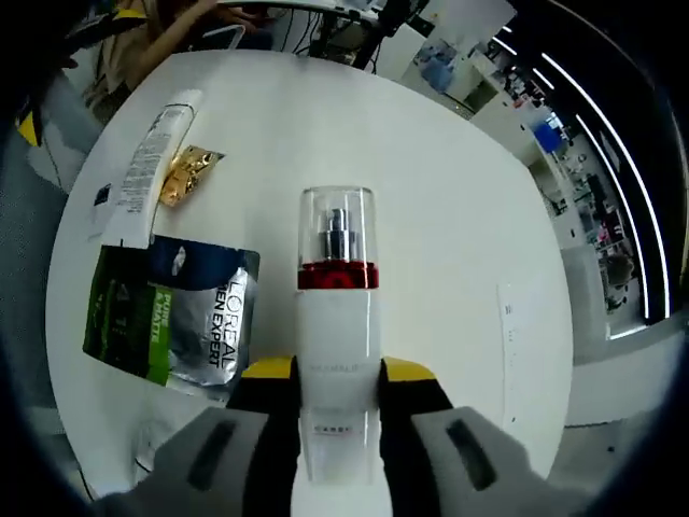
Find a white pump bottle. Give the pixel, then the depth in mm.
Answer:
[336, 323], 92 mm

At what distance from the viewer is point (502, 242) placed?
317mm

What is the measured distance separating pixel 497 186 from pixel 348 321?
1.572 feet

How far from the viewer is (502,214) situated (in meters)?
0.350

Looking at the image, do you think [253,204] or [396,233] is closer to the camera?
[253,204]

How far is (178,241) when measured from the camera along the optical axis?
14.4 cm

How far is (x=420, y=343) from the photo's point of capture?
199mm

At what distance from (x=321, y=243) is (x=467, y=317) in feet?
0.721

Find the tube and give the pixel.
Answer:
(151,162)

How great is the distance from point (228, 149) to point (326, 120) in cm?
13.0

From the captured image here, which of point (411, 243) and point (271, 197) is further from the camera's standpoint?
point (411, 243)

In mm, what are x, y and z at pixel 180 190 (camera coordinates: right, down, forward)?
(-132, -56, 146)

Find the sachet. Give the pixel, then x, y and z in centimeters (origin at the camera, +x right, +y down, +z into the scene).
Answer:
(172, 312), at (-12.2, 3.9, 12.8)

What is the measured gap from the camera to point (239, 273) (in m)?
0.157

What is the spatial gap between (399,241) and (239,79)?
318 millimetres

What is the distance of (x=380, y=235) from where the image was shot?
0.220 m

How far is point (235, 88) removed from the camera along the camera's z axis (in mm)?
218

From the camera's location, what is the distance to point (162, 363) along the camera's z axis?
112mm

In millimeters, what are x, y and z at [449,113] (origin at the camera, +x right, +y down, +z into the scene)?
(262, -352, 425)

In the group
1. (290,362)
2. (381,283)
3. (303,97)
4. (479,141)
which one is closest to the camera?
(290,362)
